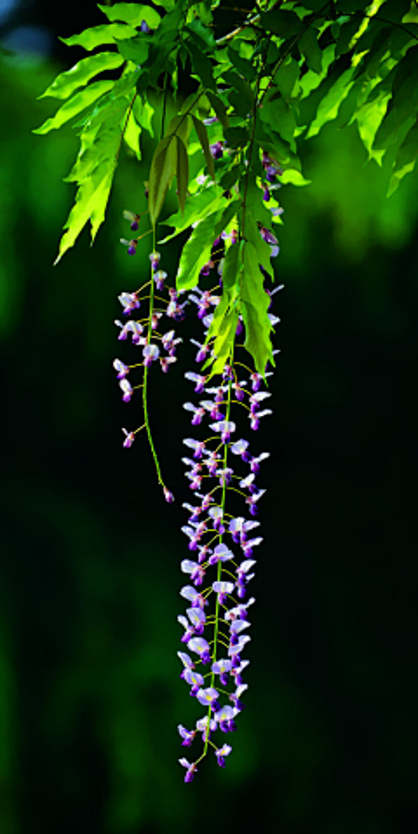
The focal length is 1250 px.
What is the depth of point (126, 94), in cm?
75.4
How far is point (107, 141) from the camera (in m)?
0.75
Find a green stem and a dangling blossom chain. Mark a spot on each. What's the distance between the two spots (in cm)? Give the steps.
Green stem: pixel (218, 573), depth ~ 84.1 cm
Dangling blossom chain: pixel (220, 526), depth ~ 81.1 cm
Gap across the image ~ 3.4 cm
Depth gap = 84.1 - 81.1 = 3.0 cm
Distance = sqrt(gap across the image**2 + depth gap**2) = sqrt(3.4**2 + 3.0**2) = 4.5 cm
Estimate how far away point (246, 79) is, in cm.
72.1
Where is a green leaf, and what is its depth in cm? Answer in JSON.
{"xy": [255, 310], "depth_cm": 73.4}
